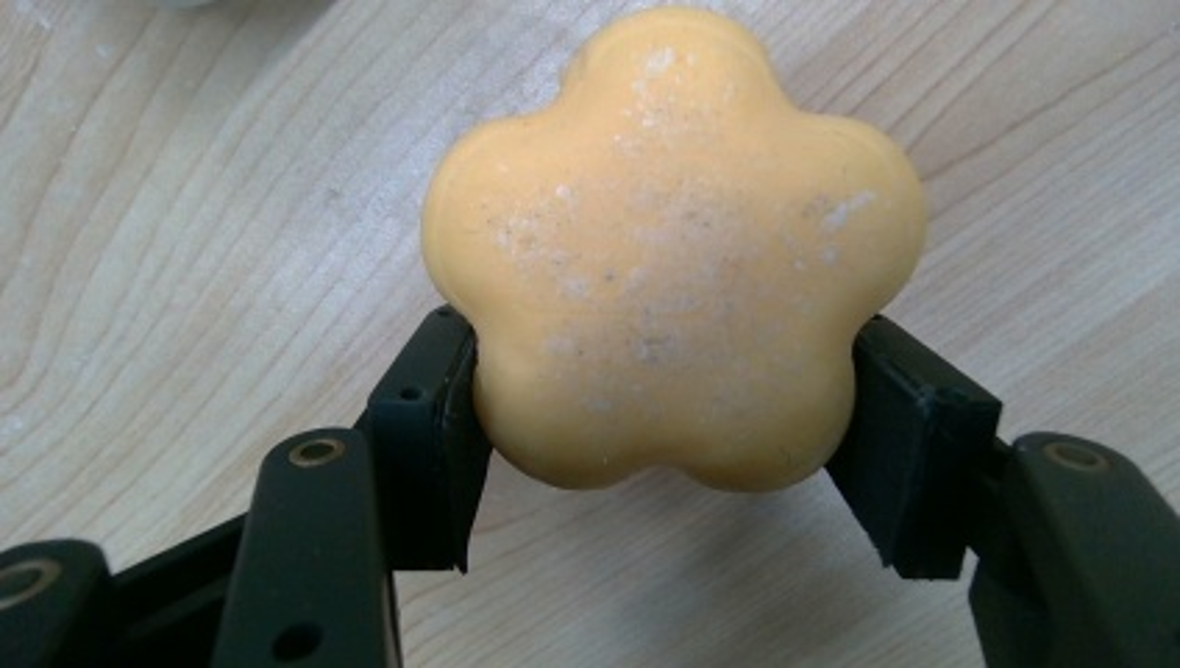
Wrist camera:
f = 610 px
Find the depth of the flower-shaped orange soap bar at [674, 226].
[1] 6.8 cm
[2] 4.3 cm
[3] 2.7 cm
1
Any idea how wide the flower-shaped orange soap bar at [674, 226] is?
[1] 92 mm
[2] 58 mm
2
